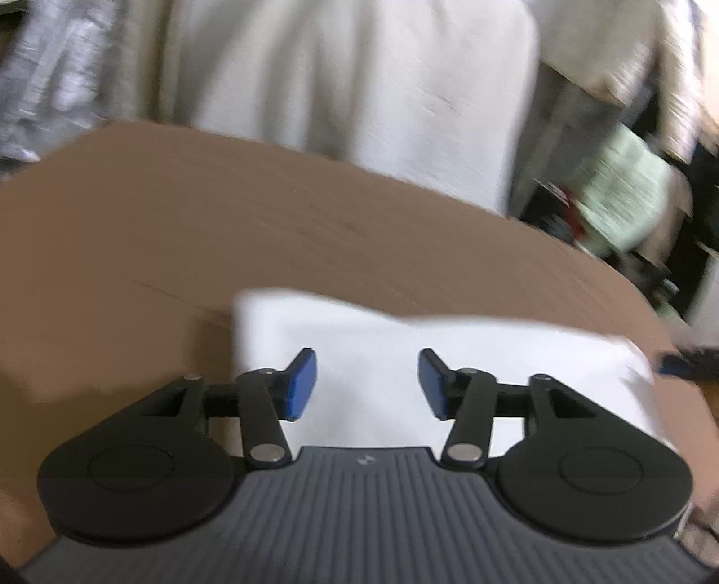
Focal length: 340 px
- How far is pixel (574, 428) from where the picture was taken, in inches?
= 2.4
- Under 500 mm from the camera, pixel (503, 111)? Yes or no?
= No
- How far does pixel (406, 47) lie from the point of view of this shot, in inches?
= 23.7
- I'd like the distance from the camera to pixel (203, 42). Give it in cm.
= 65.8
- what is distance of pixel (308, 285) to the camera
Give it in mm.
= 280
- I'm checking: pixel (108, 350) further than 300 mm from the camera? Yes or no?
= No
